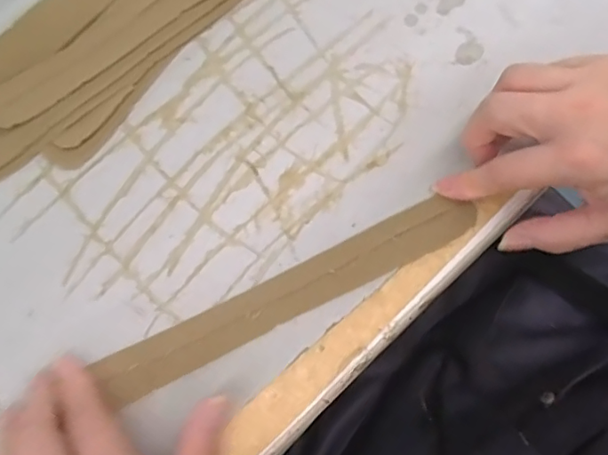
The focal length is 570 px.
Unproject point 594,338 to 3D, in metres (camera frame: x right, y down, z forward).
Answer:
(0.191, 0.073, 0.378)

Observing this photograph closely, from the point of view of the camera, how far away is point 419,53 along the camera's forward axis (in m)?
0.361

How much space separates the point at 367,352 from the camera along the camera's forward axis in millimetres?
311

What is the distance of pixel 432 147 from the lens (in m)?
0.344

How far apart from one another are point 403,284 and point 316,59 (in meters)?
0.151

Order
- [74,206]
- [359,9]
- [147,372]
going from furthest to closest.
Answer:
[359,9]
[74,206]
[147,372]

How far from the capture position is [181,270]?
326 mm

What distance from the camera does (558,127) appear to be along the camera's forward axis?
11.16 inches

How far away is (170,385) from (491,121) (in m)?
0.216

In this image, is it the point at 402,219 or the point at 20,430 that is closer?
the point at 20,430

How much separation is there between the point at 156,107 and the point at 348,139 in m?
0.119

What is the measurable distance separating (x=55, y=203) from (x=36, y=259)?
0.113 feet

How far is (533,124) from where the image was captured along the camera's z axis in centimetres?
28.8

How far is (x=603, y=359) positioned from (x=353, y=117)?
0.713 ft

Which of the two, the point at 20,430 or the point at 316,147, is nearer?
the point at 20,430

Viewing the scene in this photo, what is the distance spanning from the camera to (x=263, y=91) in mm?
356

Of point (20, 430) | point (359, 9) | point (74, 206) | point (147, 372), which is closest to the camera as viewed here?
point (20, 430)

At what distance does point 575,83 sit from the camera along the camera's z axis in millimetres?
287

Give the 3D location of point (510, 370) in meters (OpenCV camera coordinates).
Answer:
(0.140, 0.097, 0.390)

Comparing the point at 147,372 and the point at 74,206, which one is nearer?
the point at 147,372

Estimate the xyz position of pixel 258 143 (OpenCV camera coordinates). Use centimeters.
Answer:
(-2.8, -5.1, 34.6)

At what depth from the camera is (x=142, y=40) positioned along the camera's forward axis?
1.163 feet

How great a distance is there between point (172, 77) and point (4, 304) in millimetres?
165
